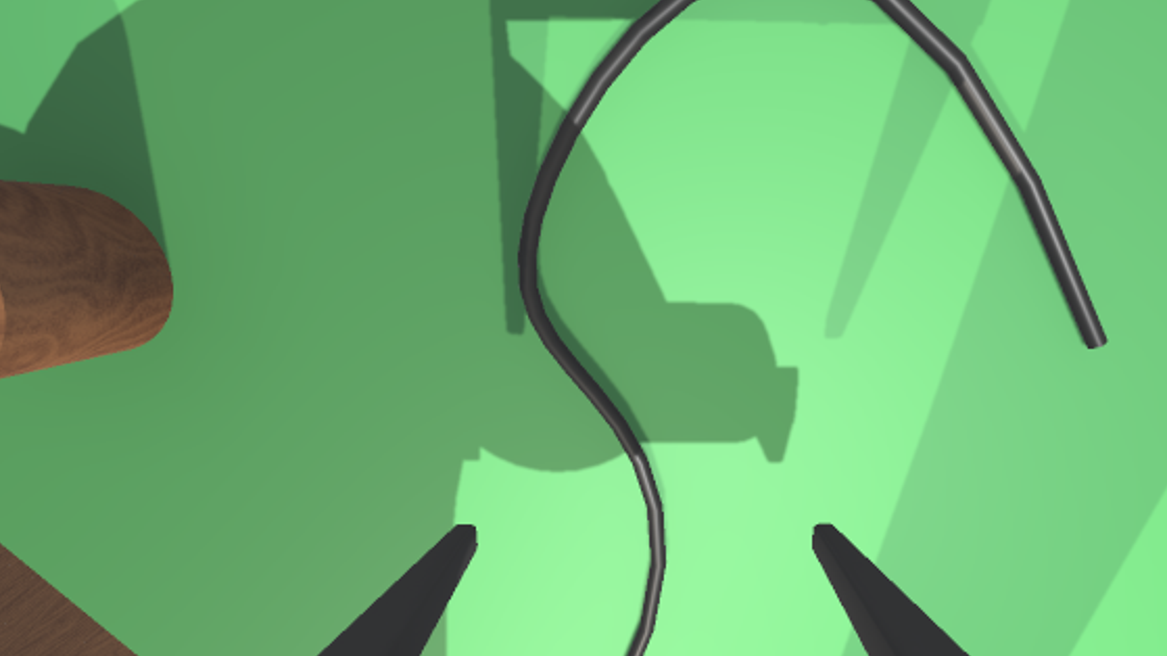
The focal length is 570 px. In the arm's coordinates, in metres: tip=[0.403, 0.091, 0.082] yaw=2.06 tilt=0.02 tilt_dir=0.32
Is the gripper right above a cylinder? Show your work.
Cylinder: at (69, 278)
Going straight down, the gripper lands at: (646, 482)
Error right in the picture ≈ -0.126 m
Error up in the picture ≈ 0.057 m
Picture right, in the arm's axes = (cos(yaw), sin(yaw)) = (cos(2.06), sin(2.06)) = (-0.470, 0.883)
Picture up, in the arm's axes = (-sin(yaw), cos(yaw)) = (-0.883, -0.470)
Move = error right × picture right + error up × picture up = -0.126 × (-0.470, 0.883) + 0.057 × (-0.883, -0.470) = (0.009, -0.138) m
New position = tip + move = (0.403, 0.091) + (0.009, -0.138) = (0.412, -0.047) m
Length of the move = √(0.009² + (-0.138)²) = 0.138 m
Lined up (within 0.02 m)? 0.138 ≥ 0.02, so no
